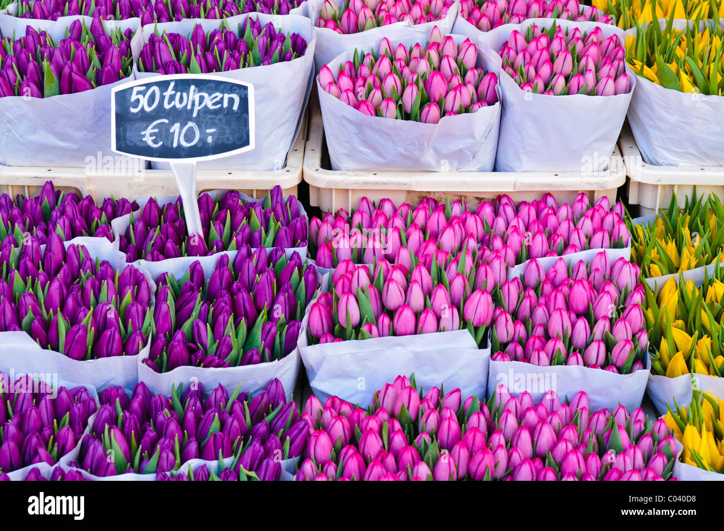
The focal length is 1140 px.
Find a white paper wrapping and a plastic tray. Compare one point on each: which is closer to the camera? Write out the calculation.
White paper wrapping: pixel (393, 361), depth ≈ 128.0 cm
Plastic tray: pixel (442, 183), depth ≈ 151.7 cm
Depths: 128.0 < 151.7
Answer: white paper wrapping
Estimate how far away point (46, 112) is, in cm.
148.2
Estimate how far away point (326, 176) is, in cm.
152.0
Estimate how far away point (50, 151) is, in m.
1.524
